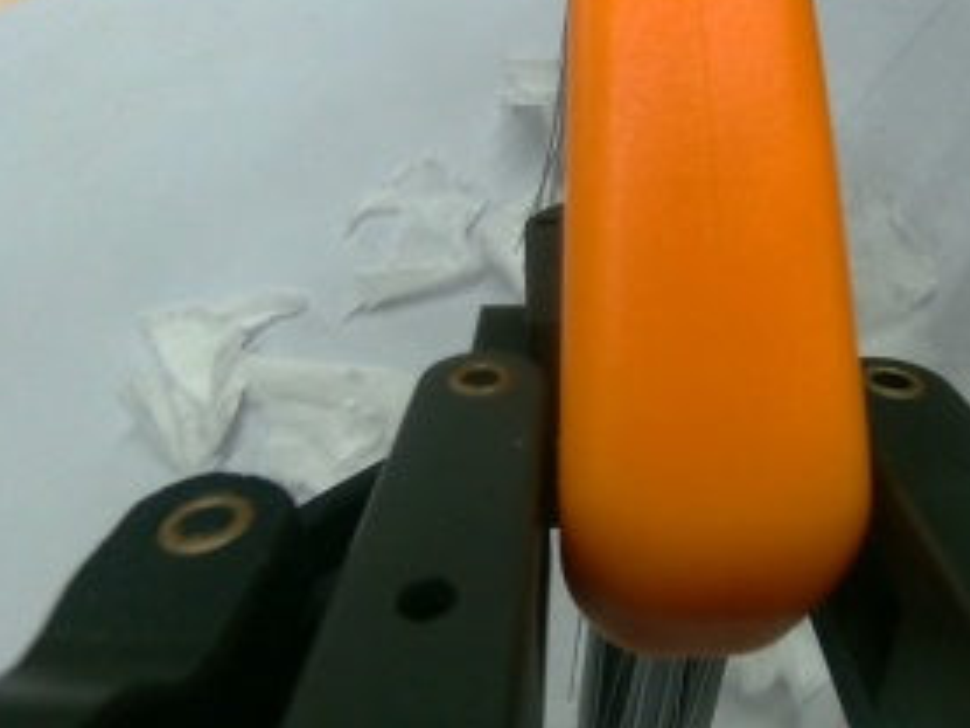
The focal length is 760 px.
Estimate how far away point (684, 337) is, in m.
0.072
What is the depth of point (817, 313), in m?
0.073
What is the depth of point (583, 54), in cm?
8.5
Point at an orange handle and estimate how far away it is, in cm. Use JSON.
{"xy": [712, 404], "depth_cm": 7.0}
